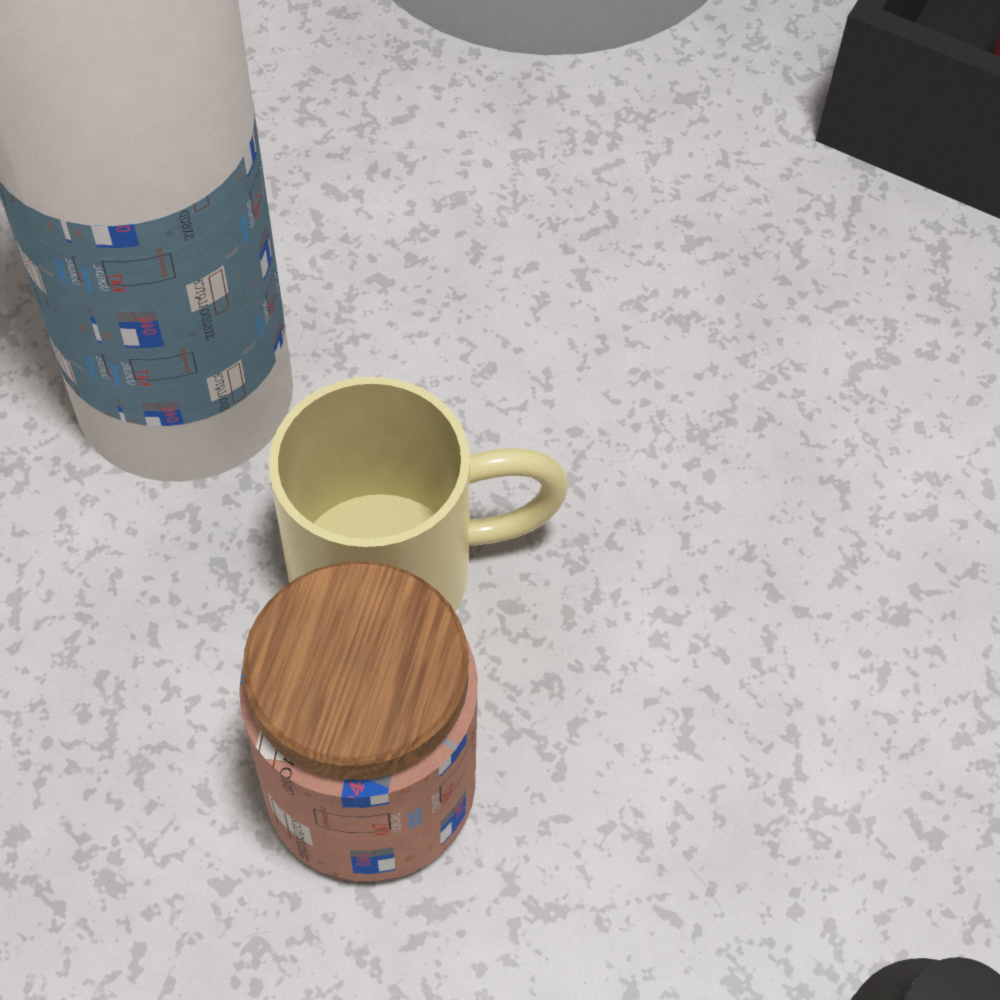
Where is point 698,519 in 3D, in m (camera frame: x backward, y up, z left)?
(-0.670, -0.008, -0.078)

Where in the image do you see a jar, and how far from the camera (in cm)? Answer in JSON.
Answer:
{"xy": [362, 719], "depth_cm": 51.0}

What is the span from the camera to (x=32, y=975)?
57.4 centimetres

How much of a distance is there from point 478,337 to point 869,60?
20.2 cm

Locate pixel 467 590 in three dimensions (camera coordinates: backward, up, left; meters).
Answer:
(-0.652, -0.034, 0.012)

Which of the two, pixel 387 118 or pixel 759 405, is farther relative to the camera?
pixel 387 118

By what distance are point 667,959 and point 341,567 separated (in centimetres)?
17.8

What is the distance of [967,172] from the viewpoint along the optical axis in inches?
29.14

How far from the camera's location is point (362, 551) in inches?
22.54

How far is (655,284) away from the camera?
0.73m

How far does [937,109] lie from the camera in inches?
28.42

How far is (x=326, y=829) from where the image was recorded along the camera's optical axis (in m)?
0.55

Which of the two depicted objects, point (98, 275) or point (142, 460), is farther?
point (142, 460)

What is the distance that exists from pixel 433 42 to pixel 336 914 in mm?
414

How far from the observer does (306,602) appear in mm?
529

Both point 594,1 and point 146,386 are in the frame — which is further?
point 594,1

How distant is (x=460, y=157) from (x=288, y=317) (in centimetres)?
11.4

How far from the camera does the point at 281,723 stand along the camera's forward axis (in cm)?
50.8
